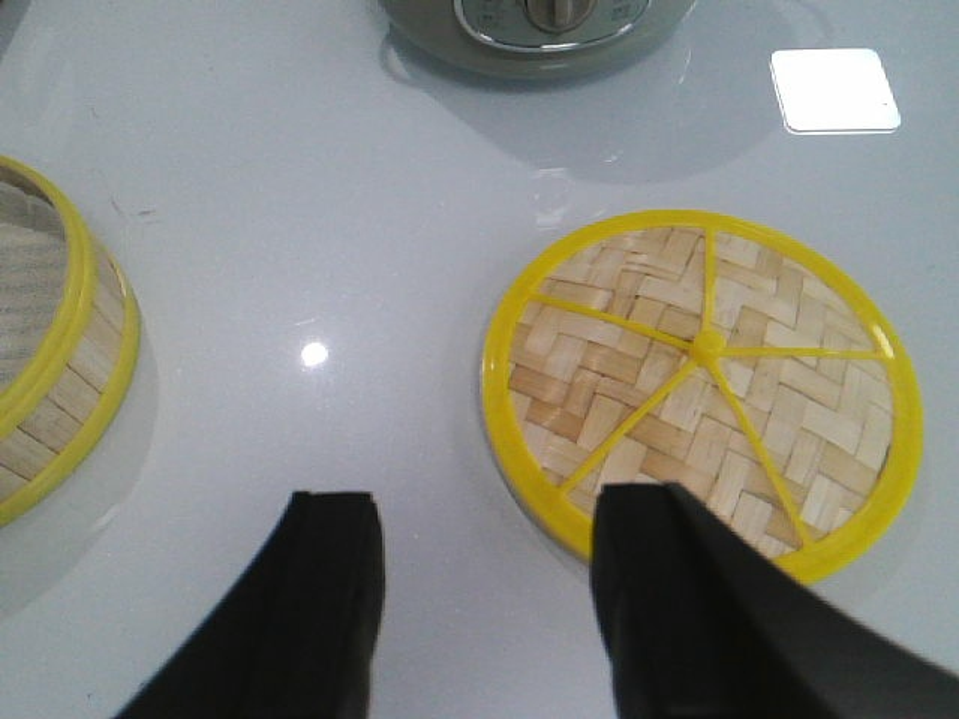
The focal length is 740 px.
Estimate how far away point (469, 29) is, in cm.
46.2
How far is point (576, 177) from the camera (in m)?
0.481
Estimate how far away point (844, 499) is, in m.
0.347
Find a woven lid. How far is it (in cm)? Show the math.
Position in the image: (687, 348)
Endpoints: (485, 367), (918, 414)
Apparent size = √((918 − 485)² + (414 − 367)²) = 436 px
Actual size ≈ 21.7 cm
Depth = focal length × actual size ÷ apparent size = 740 × 21.7 ÷ 436 = 36.8 cm
